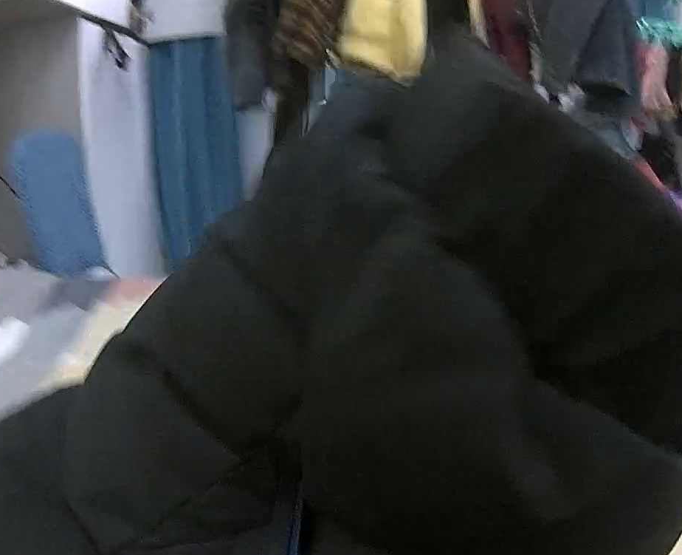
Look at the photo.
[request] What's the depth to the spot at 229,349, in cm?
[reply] 10.5cm
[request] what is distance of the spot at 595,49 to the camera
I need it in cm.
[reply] 119.2cm
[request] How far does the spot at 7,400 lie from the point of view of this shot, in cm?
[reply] 51.8cm
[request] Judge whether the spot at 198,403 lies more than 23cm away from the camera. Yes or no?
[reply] No
